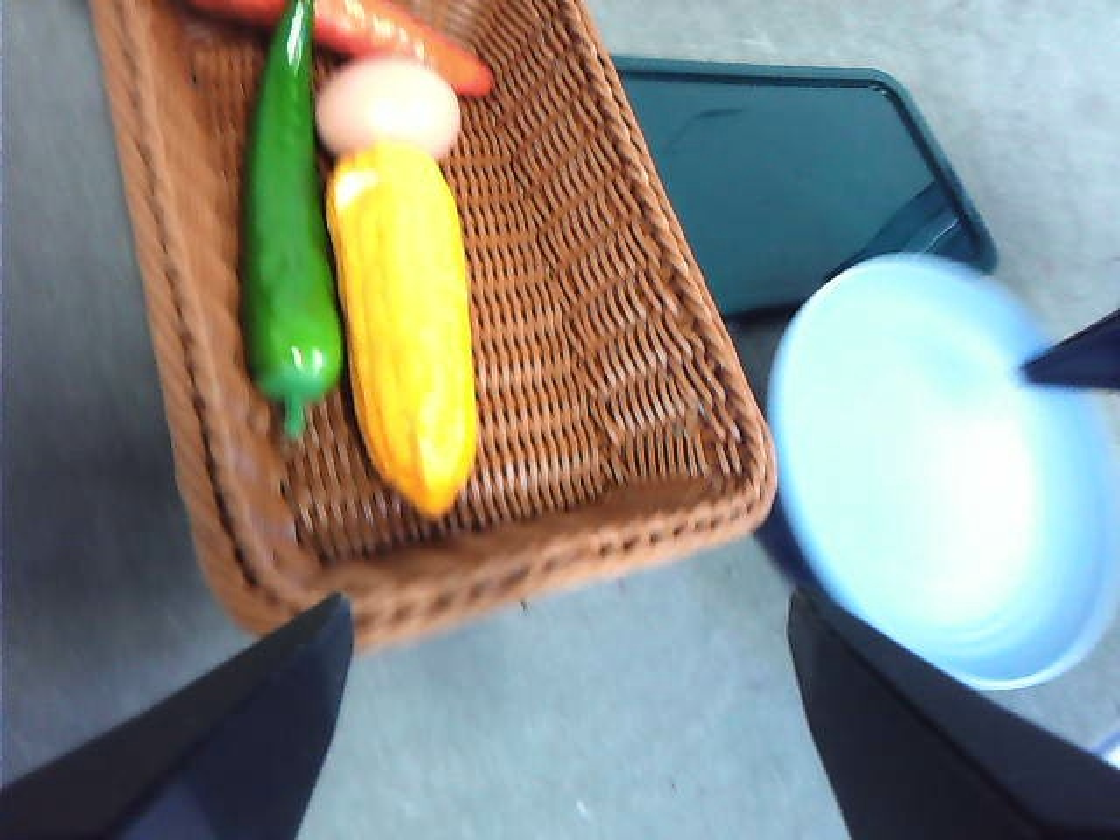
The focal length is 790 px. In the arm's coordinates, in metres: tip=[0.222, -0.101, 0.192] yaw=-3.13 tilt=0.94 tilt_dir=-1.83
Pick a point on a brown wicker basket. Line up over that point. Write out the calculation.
Brown wicker basket: pixel (595, 352)
Going straight down, the gripper lands at: (394, 766)
Error right in the picture ≈ 0.063 m
Error up in the picture ≈ 0.163 m
Picture right, in the arm's axes = (cos(yaw), sin(yaw)) = (cos(-3.13), sin(-3.13)) = (-1.000, -0.012)
Picture up, in the arm's axes = (-sin(yaw), cos(yaw)) = (0.012, -1.000)
Move = error right · picture right + error up · picture up = 0.063 · (-1.000, -0.012) + 0.163 · (0.012, -1.000) = (-0.061, -0.164) m
New position = tip + move = (0.222, -0.101) + (-0.061, -0.164) = (0.161, -0.265) m
Distance to move = √((-0.061)² + (-0.164)²) = 0.175 m
Lined up before moving (within 0.02 m)? 0.175 ≥ 0.02, so no
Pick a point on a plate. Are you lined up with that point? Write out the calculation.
Plate: pixel (928, 473)
Going straight down, the gripper lands at: (394, 766)
Error right in the picture ≈ 0.257 m
Error up in the picture ≈ 0.149 m
Picture right, in the arm's axes = (cos(yaw), sin(yaw)) = (cos(-3.13), sin(-3.13)) = (-1.000, -0.012)
Picture up, in the arm's axes = (-sin(yaw), cos(yaw)) = (0.012, -1.000)
Move = error right · picture right + error up · picture up = 0.257 · (-1.000, -0.012) + 0.149 · (0.012, -1.000) = (-0.255, -0.152) m
New position = tip + move = (0.222, -0.101) + (-0.255, -0.152) = (-0.033, -0.253) m
Distance to move = √((-0.255)² + (-0.152)²) = 0.297 m
Lined up (within 0.02 m)? 0.297 ≥ 0.02, so no
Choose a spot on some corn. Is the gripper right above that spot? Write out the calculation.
Corn: pixel (403, 315)
Going straight down, the gripper lands at: (394, 766)
Error right in the picture ≈ -0.022 m
Error up in the picture ≈ 0.134 m
Picture right, in the arm's axes = (cos(yaw), sin(yaw)) = (cos(-3.13), sin(-3.13)) = (-1.000, -0.012)
Picture up, in the arm's axes = (-sin(yaw), cos(yaw)) = (0.012, -1.000)
Move = error right · picture right + error up · picture up = -0.022 · (-1.000, -0.012) + 0.134 · (0.012, -1.000) = (0.024, -0.134) m
New position = tip + move = (0.222, -0.101) + (0.024, -0.134) = (0.246, -0.235) m
Distance to move = √(0.024² + (-0.134)²) = 0.136 m
Lined up (within 0.02 m)? 0.136 ≥ 0.02, so no
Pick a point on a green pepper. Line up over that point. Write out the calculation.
Green pepper: pixel (286, 228)
Going straight down, the gripper lands at: (394, 766)
Error right in the picture ≈ -0.066 m
Error up in the picture ≈ 0.167 m
Picture right, in the arm's axes = (cos(yaw), sin(yaw)) = (cos(-3.13), sin(-3.13)) = (-1.000, -0.012)
Picture up, in the arm's axes = (-sin(yaw), cos(yaw)) = (0.012, -1.000)
Move = error right · picture right + error up · picture up = -0.066 · (-1.000, -0.012) + 0.167 · (0.012, -1.000) = (0.068, -0.166) m
New position = tip + move = (0.222, -0.101) + (0.068, -0.166) = (0.290, -0.267) m
Distance to move = √(0.068² + (-0.166)²) = 0.179 m
Lined up before moving (within 0.02 m)? 0.179 ≥ 0.02, so no
